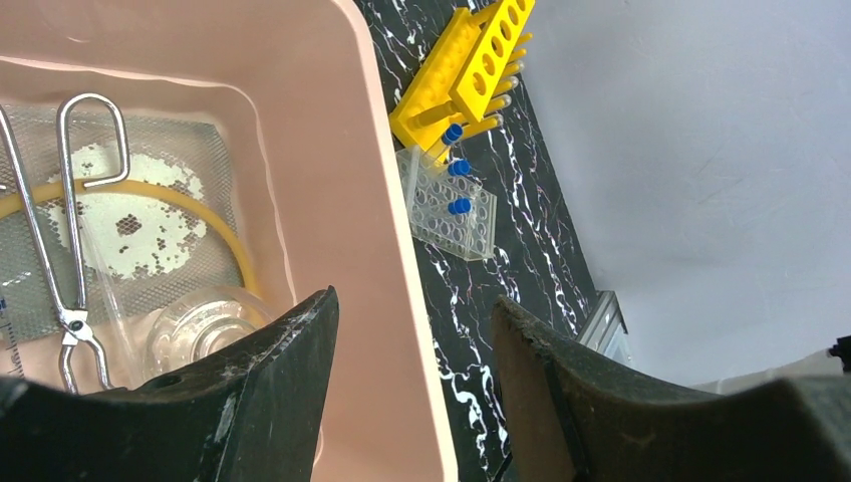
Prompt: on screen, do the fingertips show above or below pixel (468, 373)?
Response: above

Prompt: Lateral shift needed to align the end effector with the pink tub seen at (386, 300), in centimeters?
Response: left: 1.5

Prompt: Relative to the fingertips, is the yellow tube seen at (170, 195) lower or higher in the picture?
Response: higher

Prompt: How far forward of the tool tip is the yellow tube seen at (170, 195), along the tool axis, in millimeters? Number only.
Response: 107

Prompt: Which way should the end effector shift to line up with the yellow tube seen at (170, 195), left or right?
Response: left

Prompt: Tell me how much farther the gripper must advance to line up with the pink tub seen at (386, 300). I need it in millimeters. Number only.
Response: 46

